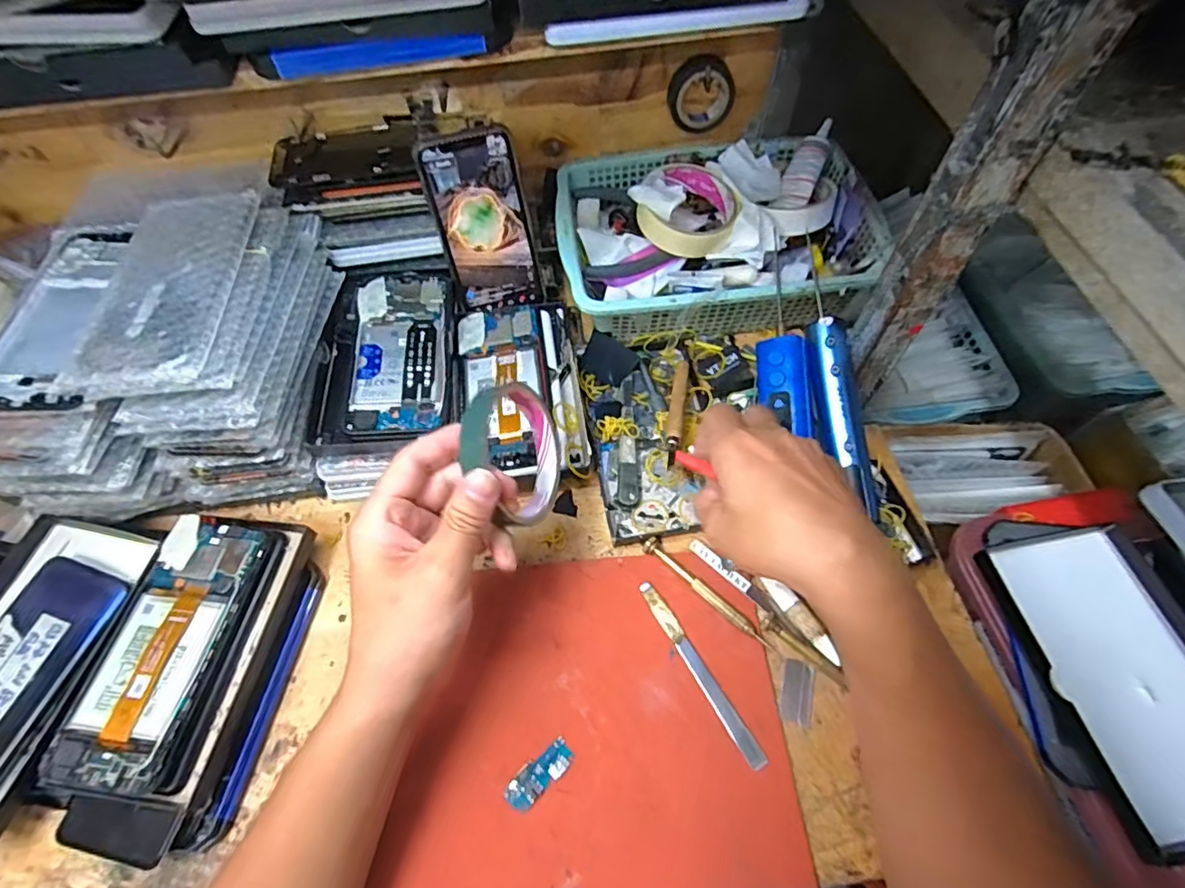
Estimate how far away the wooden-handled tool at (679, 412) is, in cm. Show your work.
Opposite edges: (685, 359), (668, 466)
Physical size across the view ≈ 8.5 cm
Apparent size = √((685 - 668)² + (466 - 359)²) = 108 px
Focal length ≈ 550 px
Depth = focal length × physical size / apparent size = 550 × 8.5 / 108 = 43.3 cm
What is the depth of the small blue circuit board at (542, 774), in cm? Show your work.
Opposite edges: (508, 804), (568, 746)
Physical size across the view ≈ 5.0 cm
Apparent size = √((568 - 508)² + (804 - 746)²) = 83 px
Depth = focal length × physical size / apparent size = 550 × 5.0 / 83 = 33.1 cm
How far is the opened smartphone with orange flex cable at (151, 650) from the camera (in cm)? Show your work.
Opposite edges: (246, 527), (103, 792)
Physical size across the view ≈ 19.4 cm
Apparent size = √((246 - 103)² + (792 - 527)²) = 301 px
Depth = focal length × physical size / apparent size = 550 × 19.4 / 301 = 35.4 cm
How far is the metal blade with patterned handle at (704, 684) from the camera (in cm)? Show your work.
Opposite edges: (642, 583), (762, 768)
Physical size across the view ≈ 14.3 cm
Apparent size = √((762 - 642)² + (768 - 583)²) = 221 px
Depth = focal length × physical size / apparent size = 550 × 14.3 / 221 = 35.6 cm
